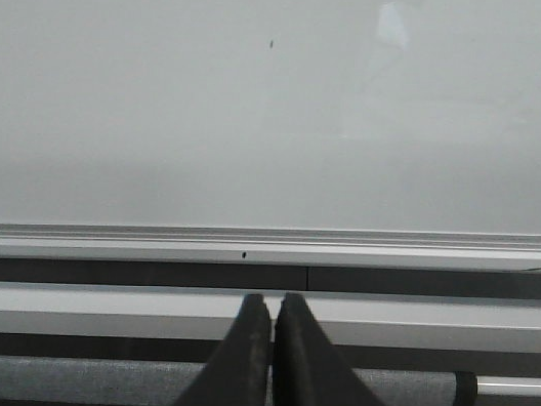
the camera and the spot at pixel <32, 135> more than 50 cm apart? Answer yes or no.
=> No.
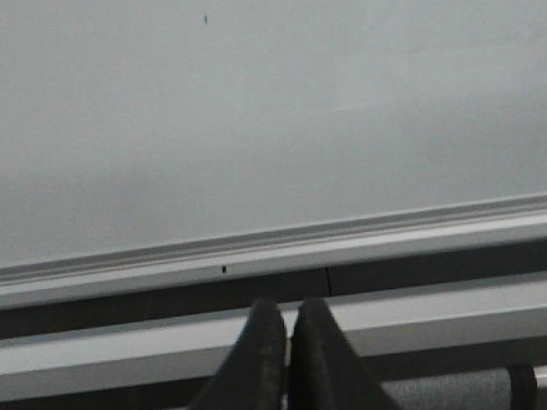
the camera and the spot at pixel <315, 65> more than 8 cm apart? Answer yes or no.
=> Yes.
